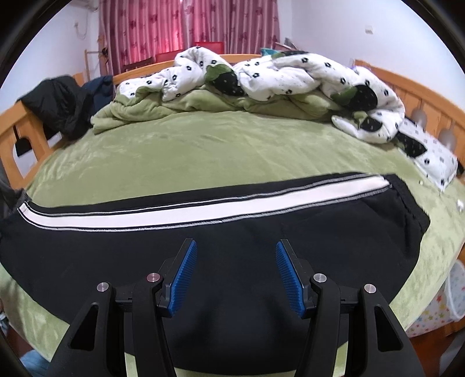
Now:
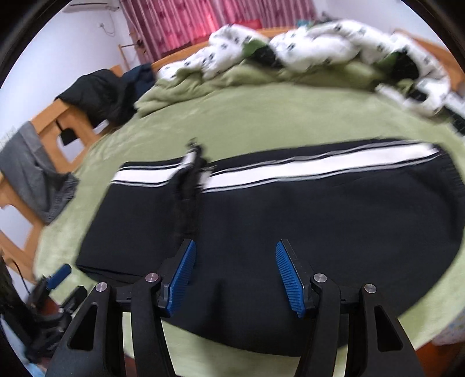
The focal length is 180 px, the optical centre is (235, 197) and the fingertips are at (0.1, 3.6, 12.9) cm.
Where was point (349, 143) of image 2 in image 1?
[311, 178]
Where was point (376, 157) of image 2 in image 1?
[336, 191]
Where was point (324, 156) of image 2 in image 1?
[288, 191]
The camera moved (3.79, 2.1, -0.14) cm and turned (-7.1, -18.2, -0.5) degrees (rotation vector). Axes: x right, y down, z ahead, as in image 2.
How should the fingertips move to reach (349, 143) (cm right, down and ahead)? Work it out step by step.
In image 1: (311, 178)
Lens distortion: too large to triangulate
Depth by eye ≈ 24.3 cm
Right of the camera ≈ 18.8 cm
Down from the camera ≈ -9.0 cm
From the fingertips = (right, down, depth) - fingertips = (18.8, -9.0, 24.3) - (0.1, 3.6, 12.9) = (18.7, -12.6, 11.4) cm
If I closed now, would that point be between the fingertips? no
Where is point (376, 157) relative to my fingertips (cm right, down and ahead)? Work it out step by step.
In image 1: (336, 191)
Lens distortion: too large to triangulate
Depth by eye ≈ 21.2 cm
Right of the camera ≈ 22.0 cm
Down from the camera ≈ -6.3 cm
From the fingertips = (right, down, depth) - fingertips = (22.0, -6.3, 21.2) - (0.1, 3.6, 12.9) = (21.9, -9.9, 8.3) cm
If I closed now, would that point be between the fingertips? no
